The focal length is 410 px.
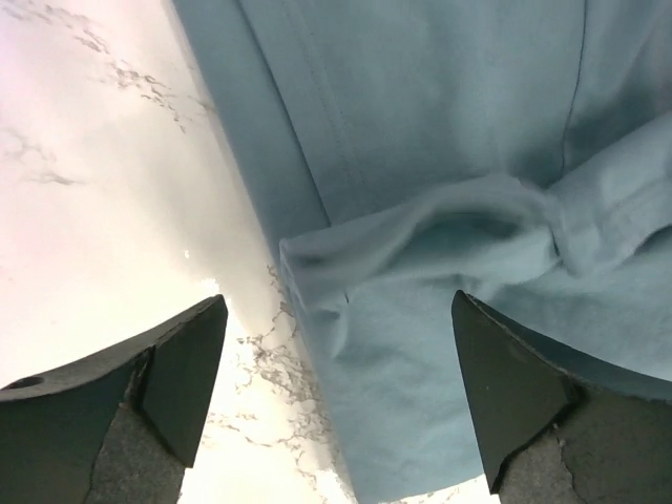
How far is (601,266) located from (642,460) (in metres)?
0.166

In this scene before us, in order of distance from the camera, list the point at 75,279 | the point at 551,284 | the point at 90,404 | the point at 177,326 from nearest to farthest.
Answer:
the point at 90,404, the point at 177,326, the point at 75,279, the point at 551,284

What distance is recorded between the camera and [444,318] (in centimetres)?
23.2

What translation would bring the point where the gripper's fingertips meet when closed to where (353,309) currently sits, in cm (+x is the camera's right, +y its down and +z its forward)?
(0.8, 1.1, 7.1)

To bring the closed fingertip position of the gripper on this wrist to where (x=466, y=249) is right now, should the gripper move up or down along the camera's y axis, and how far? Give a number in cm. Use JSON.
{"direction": "up", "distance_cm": 2.1}

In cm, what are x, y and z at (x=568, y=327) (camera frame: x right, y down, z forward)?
(13.2, 4.3, 23.8)

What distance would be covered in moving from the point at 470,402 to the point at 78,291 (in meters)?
0.187

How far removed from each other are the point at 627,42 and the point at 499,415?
0.756 feet

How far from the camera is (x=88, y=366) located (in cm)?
8.5

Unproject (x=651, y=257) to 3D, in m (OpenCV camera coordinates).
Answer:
(0.171, 0.002, 0.225)

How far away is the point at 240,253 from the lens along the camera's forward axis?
0.213 metres

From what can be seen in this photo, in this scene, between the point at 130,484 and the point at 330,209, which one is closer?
the point at 130,484

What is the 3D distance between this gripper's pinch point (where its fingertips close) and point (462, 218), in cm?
8.0

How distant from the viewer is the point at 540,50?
0.702ft

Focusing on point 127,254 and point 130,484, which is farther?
point 127,254

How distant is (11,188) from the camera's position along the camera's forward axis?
0.603 ft

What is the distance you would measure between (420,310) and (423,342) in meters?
0.021

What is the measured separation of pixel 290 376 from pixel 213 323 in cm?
11.2

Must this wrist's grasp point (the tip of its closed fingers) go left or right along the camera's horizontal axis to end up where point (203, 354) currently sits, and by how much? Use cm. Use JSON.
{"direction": "left", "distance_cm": 4.1}

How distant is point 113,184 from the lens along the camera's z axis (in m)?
0.193

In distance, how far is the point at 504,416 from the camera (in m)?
0.105

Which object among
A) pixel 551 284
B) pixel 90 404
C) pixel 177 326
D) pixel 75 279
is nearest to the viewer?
pixel 90 404

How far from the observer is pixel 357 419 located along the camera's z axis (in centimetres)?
23.6

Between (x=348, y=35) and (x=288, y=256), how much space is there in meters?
0.111

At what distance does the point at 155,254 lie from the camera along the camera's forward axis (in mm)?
204

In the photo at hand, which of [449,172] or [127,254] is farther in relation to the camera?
[449,172]

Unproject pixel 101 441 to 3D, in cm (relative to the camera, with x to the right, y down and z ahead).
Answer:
(-4.4, 3.4, 7.4)
